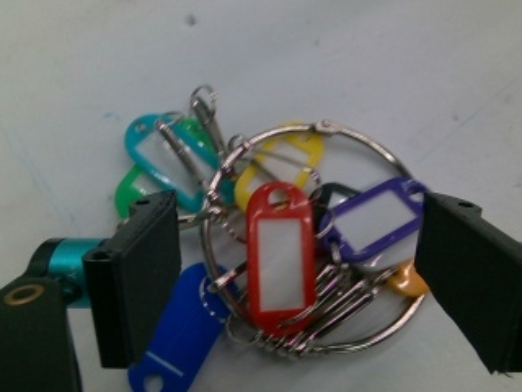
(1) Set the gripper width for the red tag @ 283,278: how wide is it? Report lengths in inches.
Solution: Somewhere near 0.8 inches.
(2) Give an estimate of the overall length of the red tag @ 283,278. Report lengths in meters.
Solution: I'd guess 0.049 meters.
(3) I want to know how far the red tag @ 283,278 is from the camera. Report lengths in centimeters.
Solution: I'd say 11.3 centimeters.
